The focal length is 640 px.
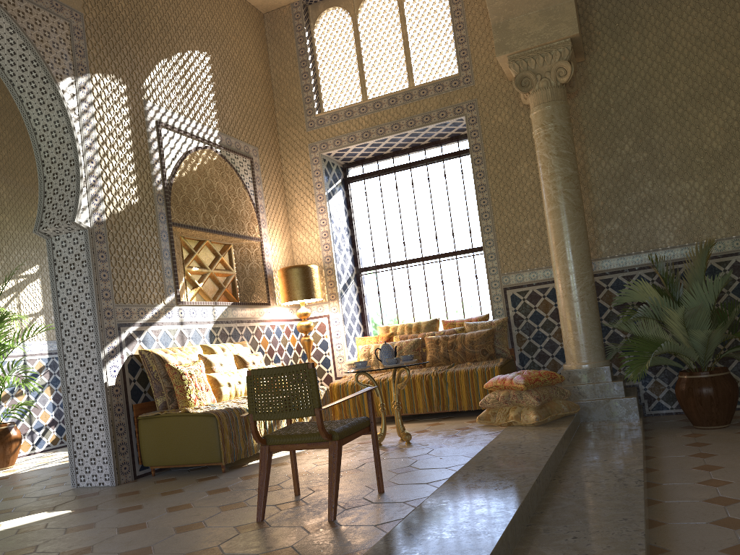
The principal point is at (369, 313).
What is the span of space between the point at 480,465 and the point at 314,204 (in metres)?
7.25

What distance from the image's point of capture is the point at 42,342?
12.9 m

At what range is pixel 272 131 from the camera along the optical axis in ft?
40.3

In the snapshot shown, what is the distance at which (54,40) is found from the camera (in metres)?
7.67

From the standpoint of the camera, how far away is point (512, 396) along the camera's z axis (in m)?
8.34

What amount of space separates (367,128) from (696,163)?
5492 mm

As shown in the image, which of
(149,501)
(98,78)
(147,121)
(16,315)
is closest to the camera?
(149,501)

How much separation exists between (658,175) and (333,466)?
24.7 ft

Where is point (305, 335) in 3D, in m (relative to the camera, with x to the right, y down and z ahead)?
(-1.14, 0.40, 11.32)

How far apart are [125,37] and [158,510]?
6476 millimetres

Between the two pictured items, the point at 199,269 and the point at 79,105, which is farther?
the point at 199,269

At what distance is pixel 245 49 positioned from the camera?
11.8m

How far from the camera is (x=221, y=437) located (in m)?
7.41

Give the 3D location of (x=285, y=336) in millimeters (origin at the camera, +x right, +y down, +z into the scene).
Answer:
(-1546, 421, 11648)

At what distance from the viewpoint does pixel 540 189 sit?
1052 centimetres

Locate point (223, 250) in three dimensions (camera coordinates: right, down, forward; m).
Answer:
(-2.45, -1.05, 10.73)

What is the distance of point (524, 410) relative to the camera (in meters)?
8.23

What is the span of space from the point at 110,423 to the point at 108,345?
3.09 feet

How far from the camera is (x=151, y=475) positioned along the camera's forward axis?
807 centimetres

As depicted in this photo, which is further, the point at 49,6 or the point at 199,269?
the point at 199,269

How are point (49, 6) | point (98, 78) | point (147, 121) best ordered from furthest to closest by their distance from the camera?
point (147, 121)
point (98, 78)
point (49, 6)

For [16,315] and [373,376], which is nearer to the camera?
[373,376]

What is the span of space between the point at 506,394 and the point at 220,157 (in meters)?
5.97
